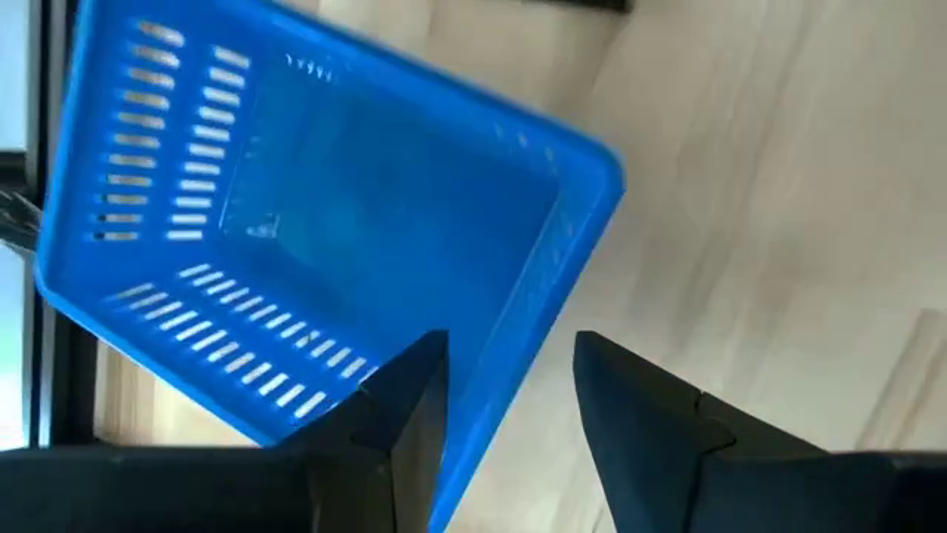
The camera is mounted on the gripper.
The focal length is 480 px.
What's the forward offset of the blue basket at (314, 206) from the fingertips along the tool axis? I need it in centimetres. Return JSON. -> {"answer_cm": 8.6}
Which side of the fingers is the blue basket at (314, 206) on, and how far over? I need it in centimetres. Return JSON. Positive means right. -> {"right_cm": -7.3}
